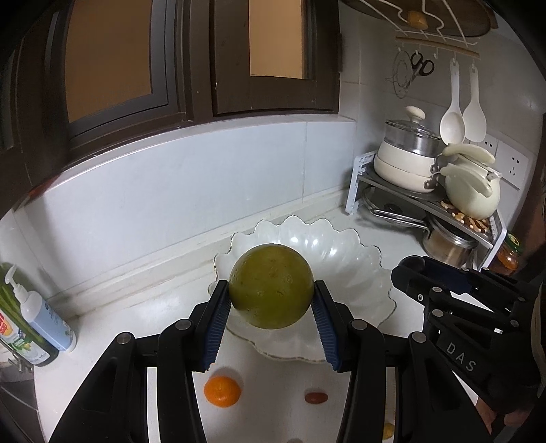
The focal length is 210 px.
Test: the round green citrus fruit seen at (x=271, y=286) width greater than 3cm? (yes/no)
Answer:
yes
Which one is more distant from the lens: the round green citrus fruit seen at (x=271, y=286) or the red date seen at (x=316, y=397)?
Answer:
red date
